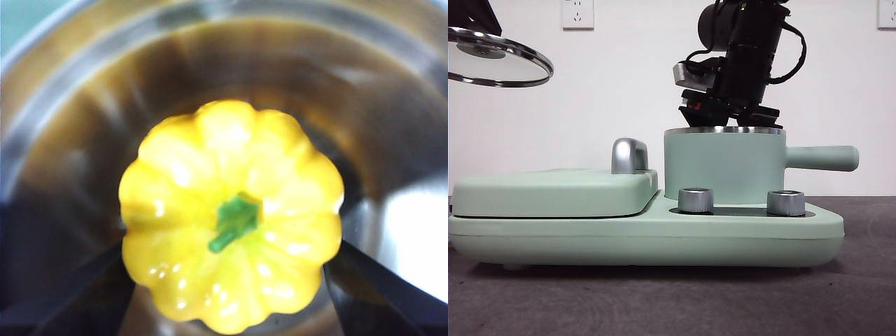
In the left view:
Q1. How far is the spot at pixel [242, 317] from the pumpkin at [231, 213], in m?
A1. Estimated: 0.030 metres.

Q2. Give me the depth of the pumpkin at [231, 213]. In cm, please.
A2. It's roughly 9.0 centimetres from the lens.

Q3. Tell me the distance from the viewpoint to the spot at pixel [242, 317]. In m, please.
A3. About 0.091 metres from the camera.

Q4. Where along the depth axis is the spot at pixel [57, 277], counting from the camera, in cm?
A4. Looks like 11.0 centimetres.

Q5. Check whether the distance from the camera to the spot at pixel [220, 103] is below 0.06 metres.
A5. no

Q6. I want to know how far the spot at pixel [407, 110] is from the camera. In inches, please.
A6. It's 4.3 inches away.

